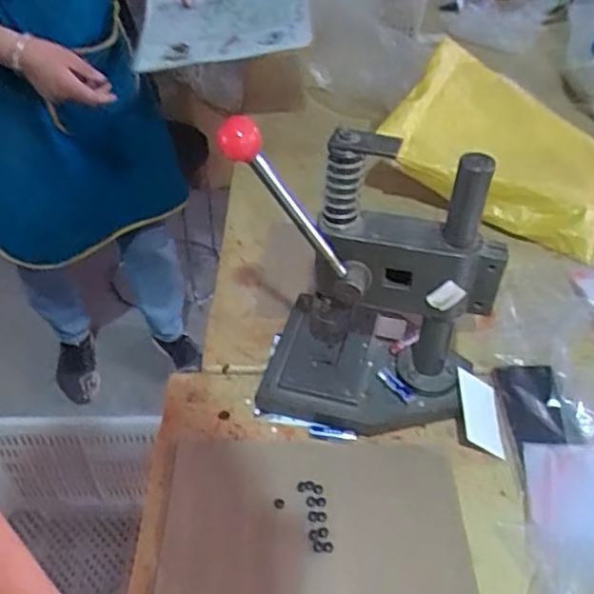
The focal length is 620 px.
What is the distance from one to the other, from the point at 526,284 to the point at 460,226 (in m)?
0.307

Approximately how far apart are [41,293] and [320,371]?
3.524 feet

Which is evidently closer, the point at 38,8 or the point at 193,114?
the point at 38,8

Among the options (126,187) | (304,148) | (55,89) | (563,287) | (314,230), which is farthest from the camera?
(126,187)

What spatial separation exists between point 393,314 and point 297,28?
0.543 m

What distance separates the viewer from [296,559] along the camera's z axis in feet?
1.846

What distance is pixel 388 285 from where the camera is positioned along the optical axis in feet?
1.974

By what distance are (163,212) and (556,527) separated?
109.4 cm

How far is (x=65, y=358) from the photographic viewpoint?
5.273 feet

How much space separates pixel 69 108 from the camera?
101.8 centimetres

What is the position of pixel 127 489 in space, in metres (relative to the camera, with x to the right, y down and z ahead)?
(-0.368, 0.417, 1.331)

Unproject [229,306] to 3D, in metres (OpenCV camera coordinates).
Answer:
(-0.090, 0.012, 0.825)

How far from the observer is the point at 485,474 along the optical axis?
2.060ft

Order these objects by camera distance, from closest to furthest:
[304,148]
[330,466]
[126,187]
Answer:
[330,466]
[304,148]
[126,187]

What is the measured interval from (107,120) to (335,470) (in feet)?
2.668

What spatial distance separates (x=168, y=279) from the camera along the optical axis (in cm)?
149.6

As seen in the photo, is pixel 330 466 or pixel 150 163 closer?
pixel 330 466

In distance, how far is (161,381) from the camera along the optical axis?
170.2 cm

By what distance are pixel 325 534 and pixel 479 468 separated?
0.176m

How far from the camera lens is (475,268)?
1.863 feet

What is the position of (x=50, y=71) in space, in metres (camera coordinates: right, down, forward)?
(-0.367, -0.336, 0.917)

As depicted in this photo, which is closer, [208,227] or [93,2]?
[93,2]

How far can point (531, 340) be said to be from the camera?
73.4 centimetres
